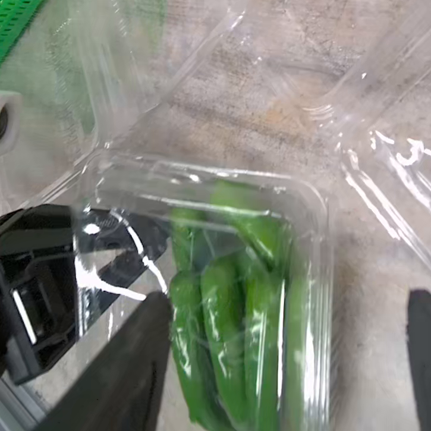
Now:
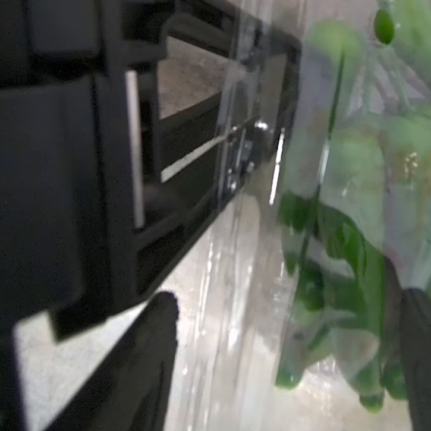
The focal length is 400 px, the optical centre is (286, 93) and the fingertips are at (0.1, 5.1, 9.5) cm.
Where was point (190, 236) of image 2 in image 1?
[70, 341]
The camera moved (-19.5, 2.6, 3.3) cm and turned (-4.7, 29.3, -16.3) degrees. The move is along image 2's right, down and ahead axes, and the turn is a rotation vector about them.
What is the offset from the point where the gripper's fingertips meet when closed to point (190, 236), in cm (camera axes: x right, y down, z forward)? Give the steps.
Match in image 1: (70, 341)
Lens distortion: small
Without the rotation = (70, 341) rotated by (4.7, -29.3, 16.3) degrees = (-438, 298)
Parallax in x = -438 - 190 = -628 px
Pixels from centre = -438 - 286 = -724 px
Depth = (focal length * move right - pixels from centre * move ahead) / parallax = (400 * (-19.5) - (-724) * 3.3) / (-628) = (-7800 - (-2389.2)) / (-628) = -5410.8 / (-628) = 8.6 cm
Right of the camera: about -2.1 cm
Down from the camera: about 2.9 cm
Offset = (right, down, depth) - fingertips = (-2.1, 2.9, 8.6) - (0.1, 5.1, 9.5) = (-2.2, -2.2, -0.9) cm
Between the fingers? no
